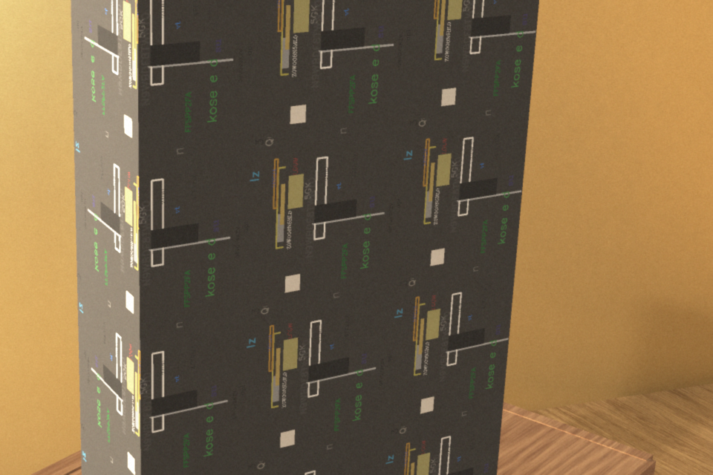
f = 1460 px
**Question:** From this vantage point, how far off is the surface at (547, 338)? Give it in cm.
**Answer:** 408.0 cm

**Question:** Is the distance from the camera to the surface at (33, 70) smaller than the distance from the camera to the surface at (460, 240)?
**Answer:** No

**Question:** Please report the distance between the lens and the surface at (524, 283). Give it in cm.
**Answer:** 398.7 cm

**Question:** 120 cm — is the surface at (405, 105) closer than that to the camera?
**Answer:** Yes

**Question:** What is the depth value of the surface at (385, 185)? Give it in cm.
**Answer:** 56.4 cm

